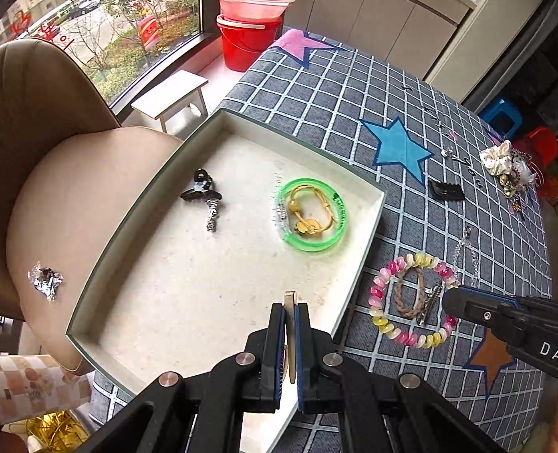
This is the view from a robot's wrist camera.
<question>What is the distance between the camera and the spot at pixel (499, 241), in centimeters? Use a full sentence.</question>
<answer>The estimated depth of the spot at pixel (499, 241) from the camera is 29.7 centimeters.</answer>
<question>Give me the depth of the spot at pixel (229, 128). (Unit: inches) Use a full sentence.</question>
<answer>The spot at pixel (229, 128) is at a depth of 11.1 inches.</answer>
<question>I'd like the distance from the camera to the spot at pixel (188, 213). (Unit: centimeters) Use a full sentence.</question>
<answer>The camera is separated from the spot at pixel (188, 213) by 24.1 centimeters.</answer>
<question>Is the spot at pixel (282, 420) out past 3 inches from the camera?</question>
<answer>Yes.</answer>
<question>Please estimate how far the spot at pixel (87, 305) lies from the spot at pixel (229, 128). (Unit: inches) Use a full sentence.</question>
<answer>distance from the spot at pixel (87, 305) to the spot at pixel (229, 128) is roughly 9.9 inches</answer>
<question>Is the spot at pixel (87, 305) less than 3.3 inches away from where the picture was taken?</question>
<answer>No.</answer>
